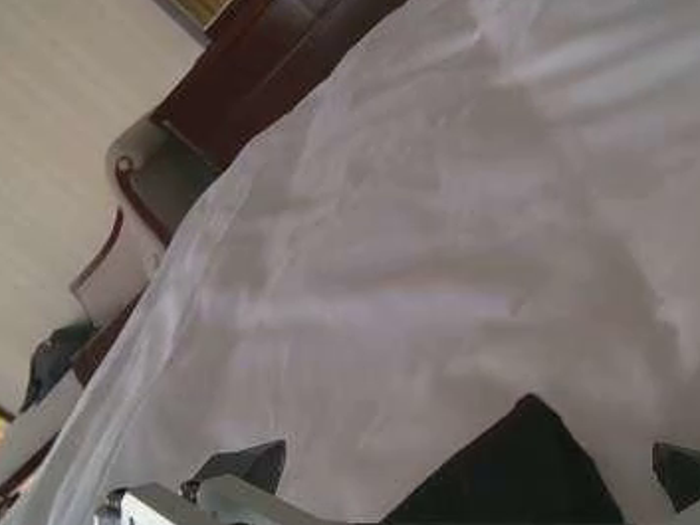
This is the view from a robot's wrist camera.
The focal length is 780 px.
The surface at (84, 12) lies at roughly 138 inches from the camera.
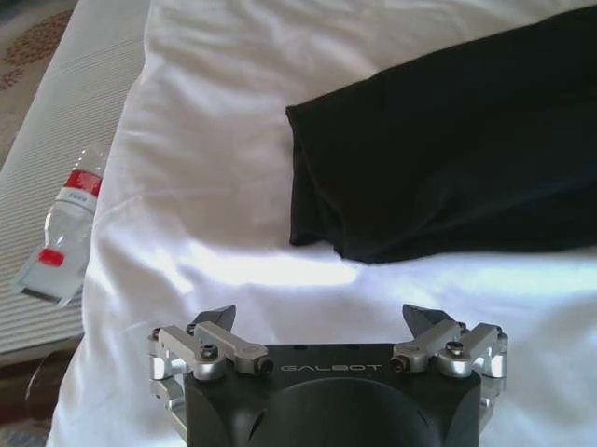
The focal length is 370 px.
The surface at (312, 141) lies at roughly 12 inches from the camera.
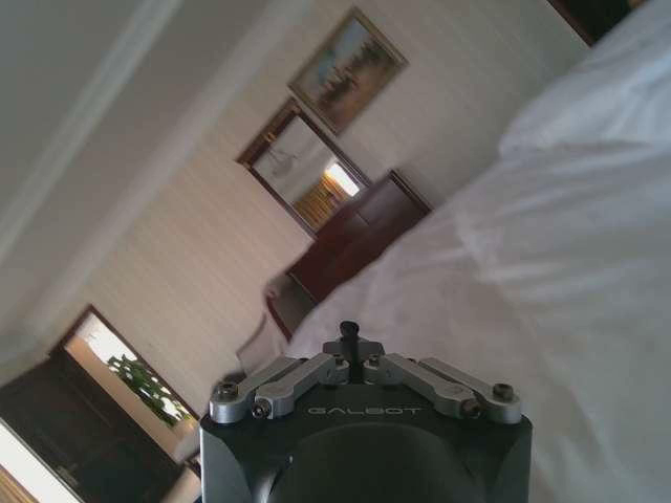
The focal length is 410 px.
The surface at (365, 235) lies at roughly 123 inches from the camera.
